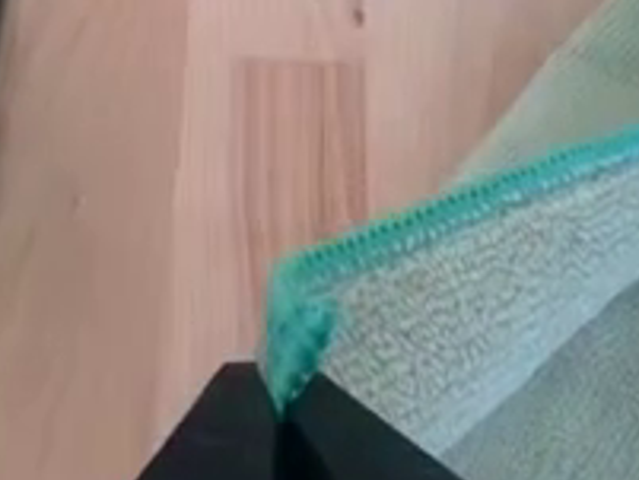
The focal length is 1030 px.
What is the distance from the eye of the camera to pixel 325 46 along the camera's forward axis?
0.891ft

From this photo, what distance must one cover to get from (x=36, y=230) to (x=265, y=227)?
2.12 inches

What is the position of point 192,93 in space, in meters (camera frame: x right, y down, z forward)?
(-0.033, -0.037, 0.260)

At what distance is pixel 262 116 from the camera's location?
0.259 m

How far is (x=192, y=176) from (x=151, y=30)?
4.6cm

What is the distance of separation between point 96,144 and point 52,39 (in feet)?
0.114

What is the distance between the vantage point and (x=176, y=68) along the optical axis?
0.864 ft

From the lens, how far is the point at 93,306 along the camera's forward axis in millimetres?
231

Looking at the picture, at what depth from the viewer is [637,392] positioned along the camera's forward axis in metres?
0.236

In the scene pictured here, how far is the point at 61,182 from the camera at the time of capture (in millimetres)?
244

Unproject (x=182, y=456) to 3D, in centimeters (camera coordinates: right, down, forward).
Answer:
(-1.1, 1.6, 7.8)

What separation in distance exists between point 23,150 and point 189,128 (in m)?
0.041

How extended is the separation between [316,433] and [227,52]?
19.6 centimetres

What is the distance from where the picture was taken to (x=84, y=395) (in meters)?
0.221

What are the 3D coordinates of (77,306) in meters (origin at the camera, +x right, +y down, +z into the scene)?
(-0.055, 0.015, 0.230)

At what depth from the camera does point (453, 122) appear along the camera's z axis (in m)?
0.265

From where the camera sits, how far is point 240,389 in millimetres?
91
